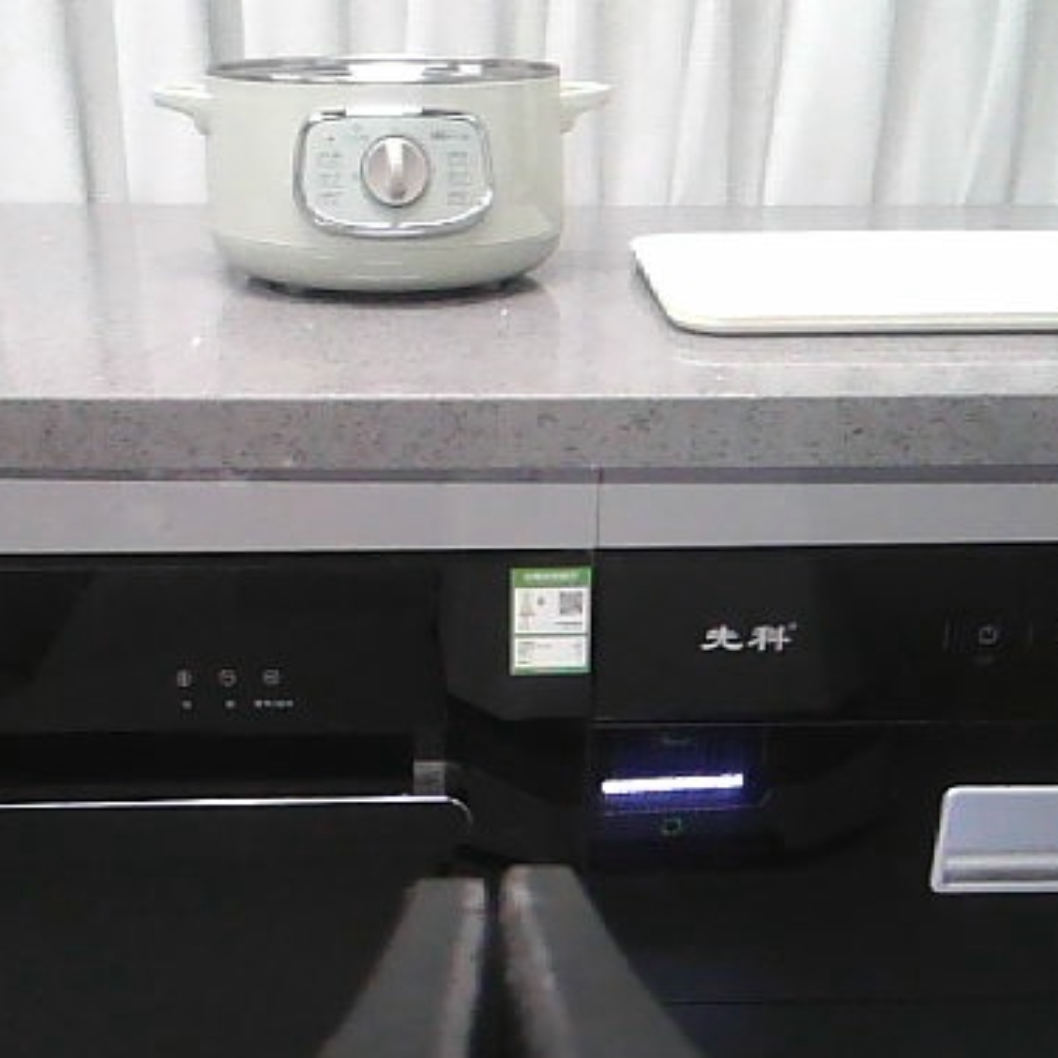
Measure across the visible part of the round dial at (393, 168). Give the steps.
Actual size: about 4.1 cm
Endpoints: (371, 146), (421, 196)
Apparent size = sqrt((421 - 371)^2 + (196 - 146)^2) = 71 px
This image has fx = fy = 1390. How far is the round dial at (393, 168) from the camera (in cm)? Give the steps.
Distance = focal length * actual size / apparent size = 1390 * 4.1 / 71 = 80.3 cm
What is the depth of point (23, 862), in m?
0.807
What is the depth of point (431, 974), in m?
0.096
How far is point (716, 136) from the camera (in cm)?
125.8
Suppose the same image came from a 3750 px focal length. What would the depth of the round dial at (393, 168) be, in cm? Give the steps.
Distance = focal length * actual size / apparent size = 3750 * 4.1 / 71 = 216.5 cm
